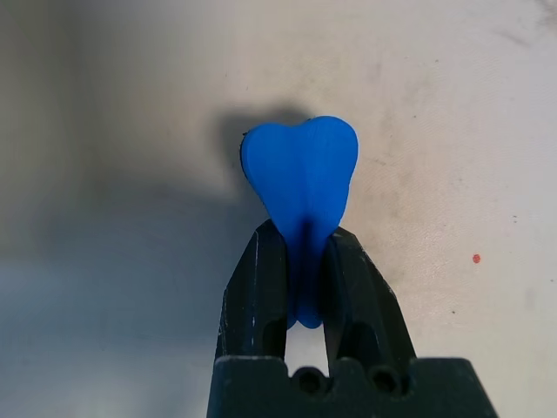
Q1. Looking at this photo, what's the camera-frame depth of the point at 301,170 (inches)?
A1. 3.9 in.

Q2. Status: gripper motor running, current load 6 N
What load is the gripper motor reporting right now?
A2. The gripper motor is reporting a load of 6 N.

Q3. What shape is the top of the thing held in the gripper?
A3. Two rounded lobes, like a heart

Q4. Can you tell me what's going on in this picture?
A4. A black gripper is holding a small, bright object above a pale, slightly marked surface.

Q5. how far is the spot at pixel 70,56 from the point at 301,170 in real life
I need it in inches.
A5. 3.9 in.

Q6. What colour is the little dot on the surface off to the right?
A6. The little dot is red.

